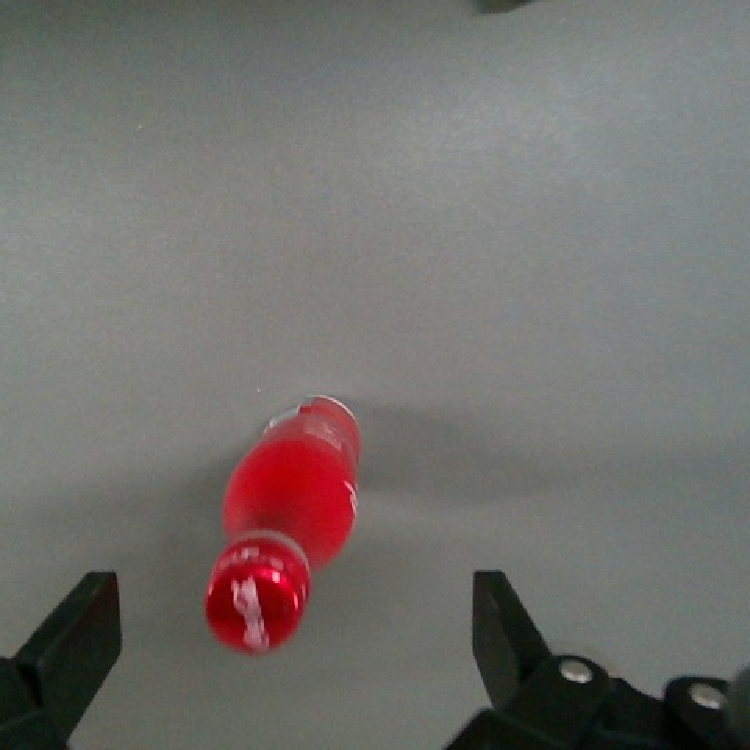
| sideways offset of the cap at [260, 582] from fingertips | left: 0.6 centimeters |
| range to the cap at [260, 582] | 14.0 centimeters |
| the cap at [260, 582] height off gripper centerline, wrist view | up: 0.7 centimeters |
